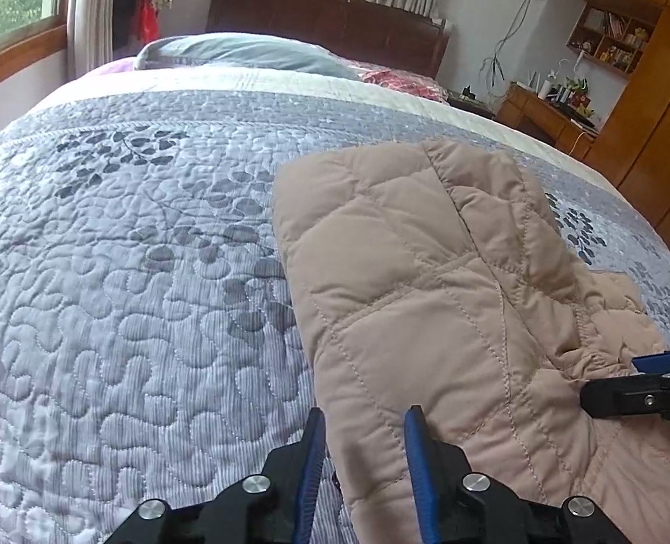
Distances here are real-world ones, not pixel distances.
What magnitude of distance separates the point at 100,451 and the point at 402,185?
21.1 cm

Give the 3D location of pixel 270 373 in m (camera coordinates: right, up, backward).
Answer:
(-0.037, -0.056, -0.189)

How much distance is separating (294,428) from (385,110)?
52.8 centimetres

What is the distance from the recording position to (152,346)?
18.4 cm

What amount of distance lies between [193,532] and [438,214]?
0.522 ft

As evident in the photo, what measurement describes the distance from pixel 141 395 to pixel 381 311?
0.137 m

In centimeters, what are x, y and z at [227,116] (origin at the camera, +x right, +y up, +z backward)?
(-14.3, 20.9, -42.2)

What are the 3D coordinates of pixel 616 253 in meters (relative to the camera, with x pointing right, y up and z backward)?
(0.440, 0.049, -0.427)

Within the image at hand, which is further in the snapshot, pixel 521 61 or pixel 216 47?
pixel 521 61

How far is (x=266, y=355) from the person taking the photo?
196mm

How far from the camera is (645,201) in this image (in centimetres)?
129.2

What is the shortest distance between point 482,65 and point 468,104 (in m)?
0.463

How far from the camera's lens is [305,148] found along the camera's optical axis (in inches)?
15.27

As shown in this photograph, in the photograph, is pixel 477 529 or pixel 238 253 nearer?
pixel 477 529

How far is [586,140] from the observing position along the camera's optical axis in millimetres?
1703

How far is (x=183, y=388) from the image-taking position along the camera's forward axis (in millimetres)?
171

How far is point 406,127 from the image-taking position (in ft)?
1.659

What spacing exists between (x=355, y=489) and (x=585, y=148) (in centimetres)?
240.5

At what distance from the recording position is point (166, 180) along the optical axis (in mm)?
299

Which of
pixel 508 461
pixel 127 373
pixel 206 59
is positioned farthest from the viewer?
pixel 206 59

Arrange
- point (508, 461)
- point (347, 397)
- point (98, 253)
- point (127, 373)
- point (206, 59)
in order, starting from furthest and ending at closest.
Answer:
point (206, 59), point (98, 253), point (127, 373), point (347, 397), point (508, 461)

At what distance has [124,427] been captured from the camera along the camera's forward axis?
14.8 centimetres
